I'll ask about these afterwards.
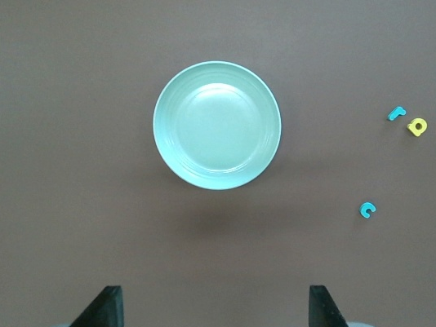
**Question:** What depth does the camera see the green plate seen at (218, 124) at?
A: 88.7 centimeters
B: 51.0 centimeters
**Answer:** B

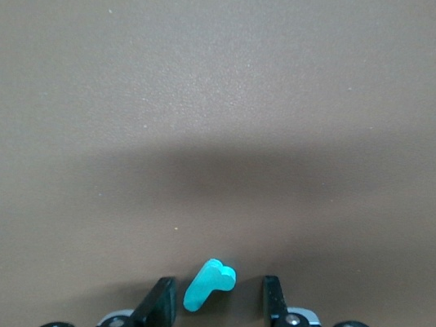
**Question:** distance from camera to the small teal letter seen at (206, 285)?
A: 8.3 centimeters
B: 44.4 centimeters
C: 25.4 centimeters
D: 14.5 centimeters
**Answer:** D

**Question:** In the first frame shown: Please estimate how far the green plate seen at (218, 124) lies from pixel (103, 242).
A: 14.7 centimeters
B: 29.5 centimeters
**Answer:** B

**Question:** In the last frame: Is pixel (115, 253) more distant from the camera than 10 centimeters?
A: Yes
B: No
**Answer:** A

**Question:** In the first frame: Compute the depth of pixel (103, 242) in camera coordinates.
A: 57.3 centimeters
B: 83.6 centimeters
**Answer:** A

